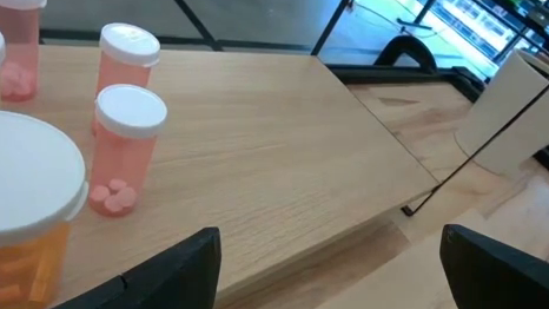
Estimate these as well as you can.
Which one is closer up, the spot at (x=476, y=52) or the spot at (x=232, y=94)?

spot at (x=232, y=94)

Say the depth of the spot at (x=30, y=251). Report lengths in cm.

10.2

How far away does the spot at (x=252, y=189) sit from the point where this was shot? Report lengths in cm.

24.2

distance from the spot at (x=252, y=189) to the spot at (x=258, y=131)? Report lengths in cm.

6.3

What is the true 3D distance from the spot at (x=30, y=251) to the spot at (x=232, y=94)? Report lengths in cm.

22.5

